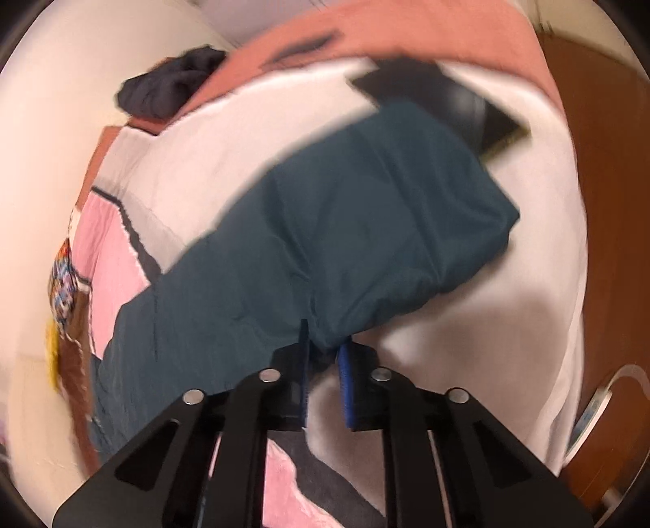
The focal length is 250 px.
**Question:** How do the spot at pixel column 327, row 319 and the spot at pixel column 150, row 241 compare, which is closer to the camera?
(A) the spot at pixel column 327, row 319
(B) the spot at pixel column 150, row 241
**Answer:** A

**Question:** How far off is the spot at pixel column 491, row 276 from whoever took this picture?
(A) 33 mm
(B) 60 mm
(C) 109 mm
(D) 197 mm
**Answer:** C

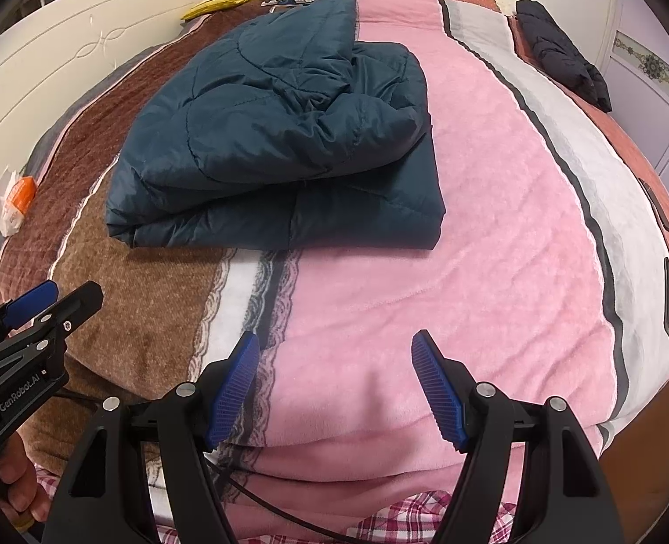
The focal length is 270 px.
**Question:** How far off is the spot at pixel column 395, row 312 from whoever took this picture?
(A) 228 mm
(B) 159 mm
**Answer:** A

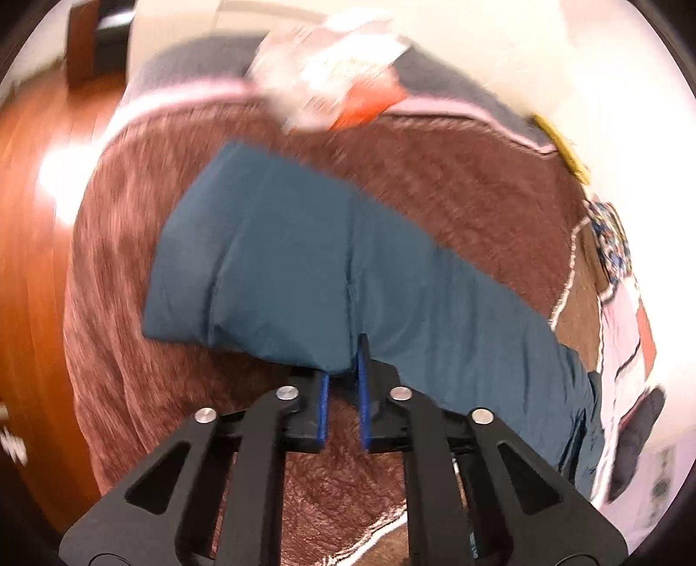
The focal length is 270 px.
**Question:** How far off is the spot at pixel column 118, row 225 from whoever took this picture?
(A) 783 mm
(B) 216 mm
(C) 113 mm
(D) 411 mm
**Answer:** C

